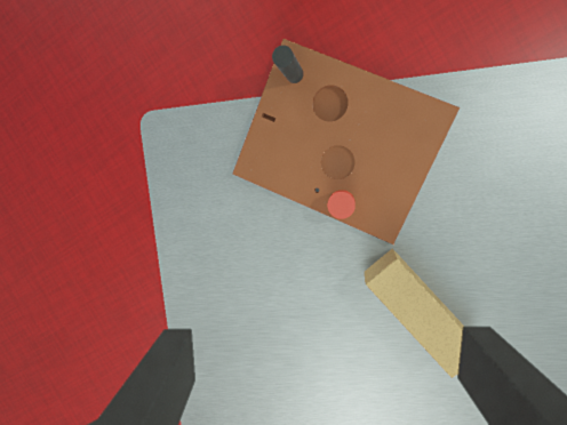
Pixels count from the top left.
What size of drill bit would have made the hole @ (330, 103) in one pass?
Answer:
around 0.035 metres
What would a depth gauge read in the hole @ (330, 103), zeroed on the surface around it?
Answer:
around 0.009 metres
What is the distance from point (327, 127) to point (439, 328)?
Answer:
around 0.220 metres
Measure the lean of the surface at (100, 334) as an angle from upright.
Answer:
around 90 deg
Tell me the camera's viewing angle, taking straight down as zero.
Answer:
around 14 deg
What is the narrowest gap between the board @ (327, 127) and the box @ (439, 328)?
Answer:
around 0.006 metres
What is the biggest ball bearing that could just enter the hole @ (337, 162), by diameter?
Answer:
around 0.034 metres
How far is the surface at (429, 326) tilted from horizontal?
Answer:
around 0 deg
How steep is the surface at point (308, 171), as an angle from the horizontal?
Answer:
around 0 deg
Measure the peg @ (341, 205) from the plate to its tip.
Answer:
around 0.020 metres
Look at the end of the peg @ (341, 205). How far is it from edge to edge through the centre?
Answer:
around 0.026 metres
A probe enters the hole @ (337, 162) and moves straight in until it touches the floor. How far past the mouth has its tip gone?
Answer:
around 0.004 metres
